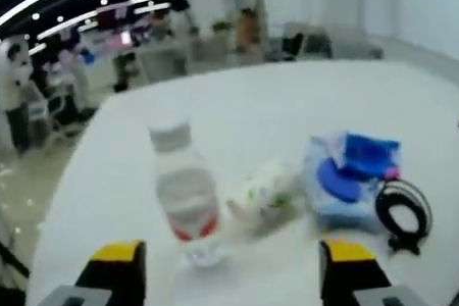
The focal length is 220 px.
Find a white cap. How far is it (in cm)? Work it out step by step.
Location: (170, 137)
Opposite edges: (152, 141), (190, 133)
Size in pixels = √((190 − 152)² + (141 − 133)²) = 39 px
True size ≈ 2.9 cm
Distance = focal length × true size ÷ size in pixels = 220 × 2.9 ÷ 39 = 16.4 cm
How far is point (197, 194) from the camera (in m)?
0.174
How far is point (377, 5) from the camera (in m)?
1.721
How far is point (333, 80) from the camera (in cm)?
83.8
